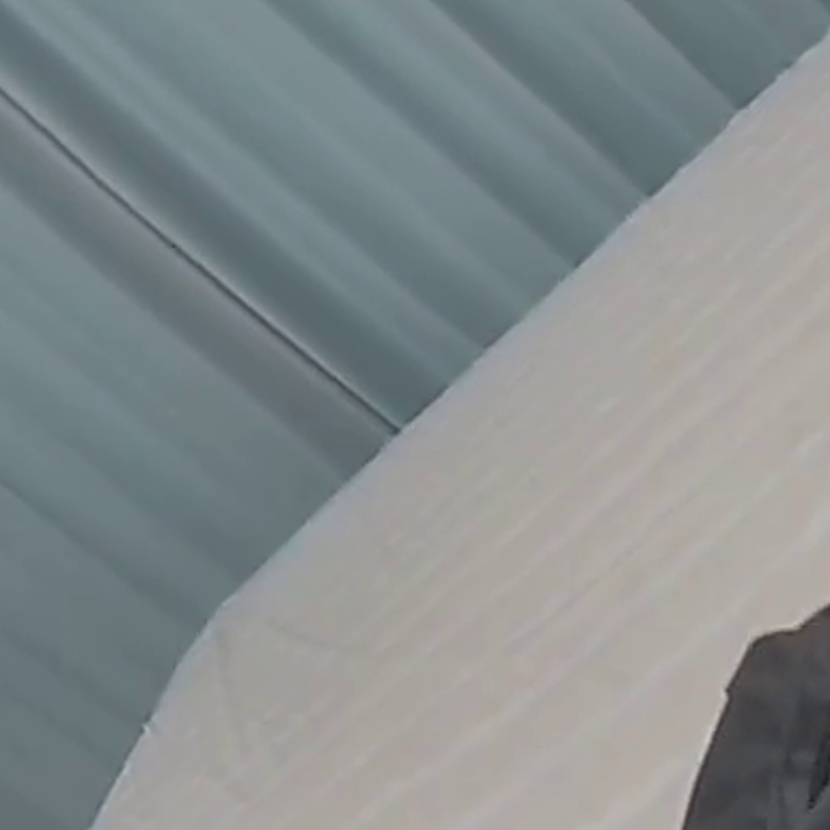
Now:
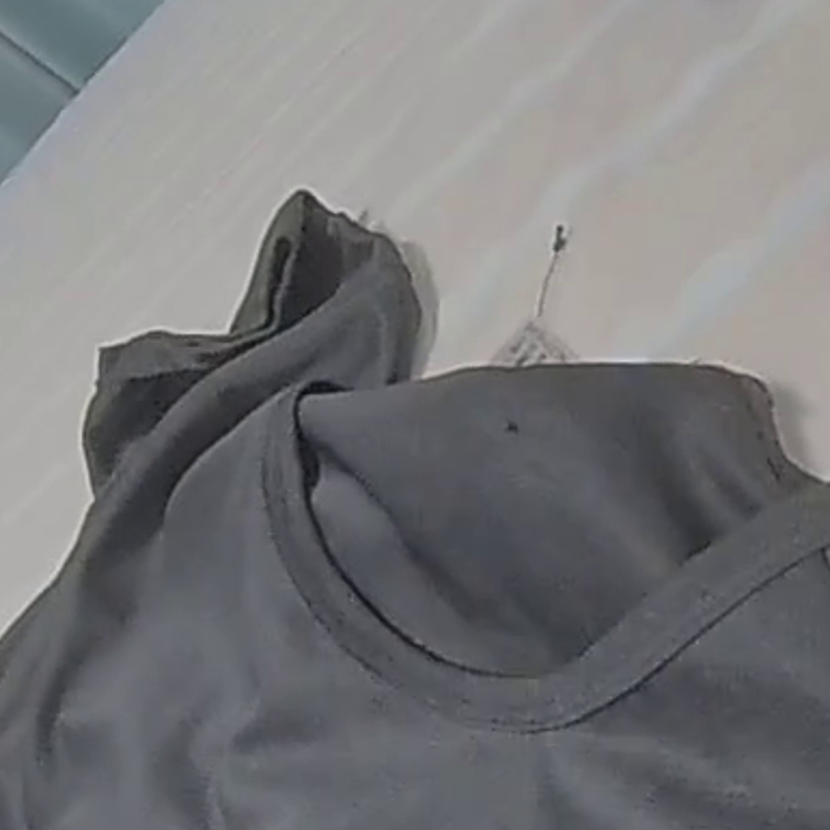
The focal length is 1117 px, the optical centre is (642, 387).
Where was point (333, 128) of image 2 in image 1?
[676, 587]
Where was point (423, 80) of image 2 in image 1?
[762, 567]
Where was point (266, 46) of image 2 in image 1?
[598, 464]
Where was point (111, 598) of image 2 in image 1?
out of view
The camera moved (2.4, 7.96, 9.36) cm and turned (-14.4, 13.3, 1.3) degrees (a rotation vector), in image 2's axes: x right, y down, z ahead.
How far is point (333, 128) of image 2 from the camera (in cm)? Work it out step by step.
Same point in image 1: (676, 587)
Lens distortion: too large to triangulate
Depth ≈ 51.1 cm
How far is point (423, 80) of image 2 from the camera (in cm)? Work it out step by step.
Same point in image 1: (762, 567)
Lens distortion: too large to triangulate
Depth ≈ 46.4 cm
